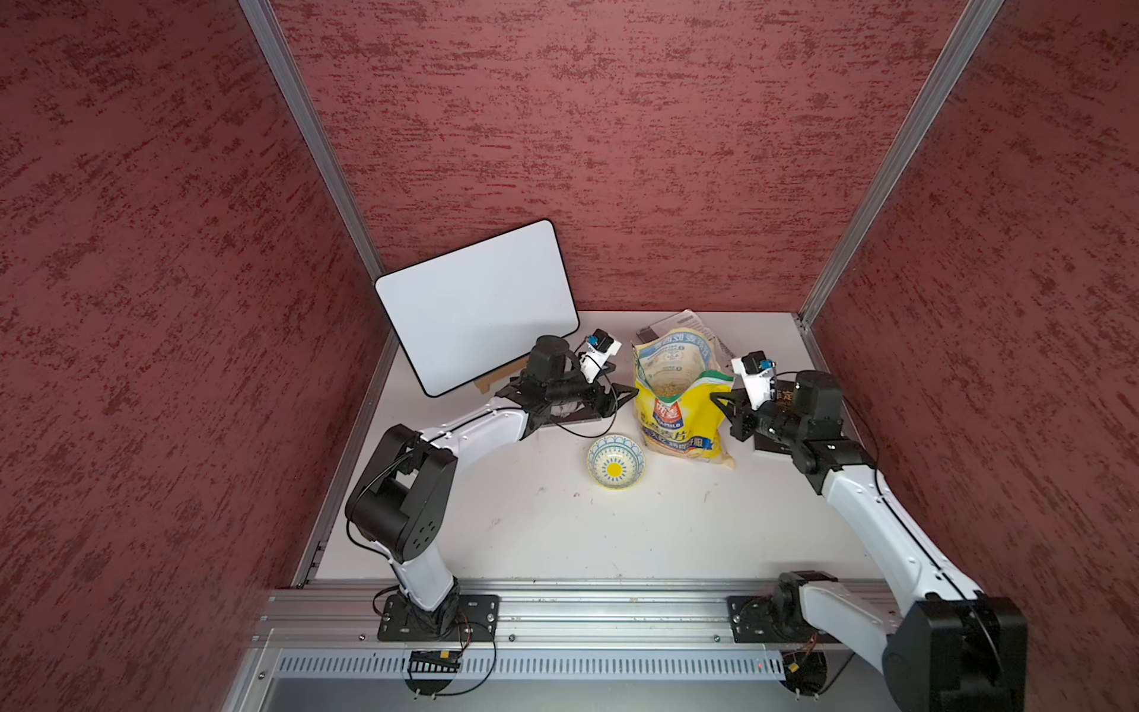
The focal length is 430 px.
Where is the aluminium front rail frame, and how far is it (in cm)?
(751, 632), 73.5 cm
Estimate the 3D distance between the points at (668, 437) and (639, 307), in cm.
51.9
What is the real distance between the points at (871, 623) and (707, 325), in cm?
79.2
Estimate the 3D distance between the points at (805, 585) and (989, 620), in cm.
26.9
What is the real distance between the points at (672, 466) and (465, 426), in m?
0.53
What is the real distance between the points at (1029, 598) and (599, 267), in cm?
100.1
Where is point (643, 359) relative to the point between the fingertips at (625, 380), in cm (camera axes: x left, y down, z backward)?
-3.5, -4.1, 0.8
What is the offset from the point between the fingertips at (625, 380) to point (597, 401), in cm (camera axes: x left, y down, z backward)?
5.9, 3.5, 8.1
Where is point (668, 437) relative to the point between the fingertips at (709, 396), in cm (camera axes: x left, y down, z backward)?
7.2, 8.5, -3.2
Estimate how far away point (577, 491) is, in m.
0.90
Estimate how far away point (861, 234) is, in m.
1.04
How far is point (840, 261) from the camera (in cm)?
111.0
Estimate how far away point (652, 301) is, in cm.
124.5
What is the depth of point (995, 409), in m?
0.71
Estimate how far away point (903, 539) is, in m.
0.47
